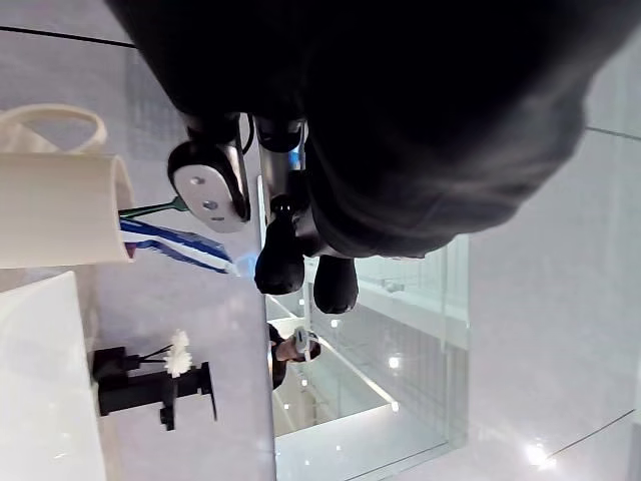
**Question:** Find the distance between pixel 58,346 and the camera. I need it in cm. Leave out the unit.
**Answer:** 39.6

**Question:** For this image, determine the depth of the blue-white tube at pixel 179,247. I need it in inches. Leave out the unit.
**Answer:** 9.5

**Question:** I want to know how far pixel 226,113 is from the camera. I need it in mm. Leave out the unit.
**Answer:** 85

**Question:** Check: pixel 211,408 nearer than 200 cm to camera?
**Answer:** yes

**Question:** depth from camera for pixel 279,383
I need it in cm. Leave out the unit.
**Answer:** 73.2

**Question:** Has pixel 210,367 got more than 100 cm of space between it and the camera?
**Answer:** no

